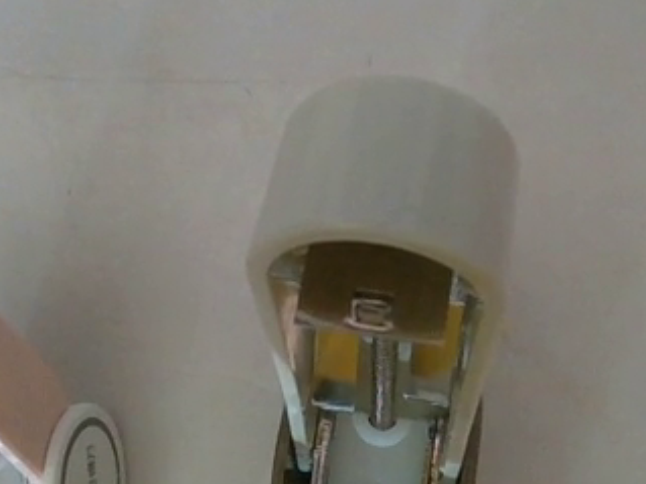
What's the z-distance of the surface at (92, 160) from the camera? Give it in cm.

13.8 centimetres

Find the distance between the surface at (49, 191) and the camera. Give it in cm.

13.9 centimetres

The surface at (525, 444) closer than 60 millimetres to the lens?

no

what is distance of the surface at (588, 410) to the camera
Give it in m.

0.124 metres

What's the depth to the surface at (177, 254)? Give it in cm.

13.5 centimetres

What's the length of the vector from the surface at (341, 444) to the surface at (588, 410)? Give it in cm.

4.3 centimetres

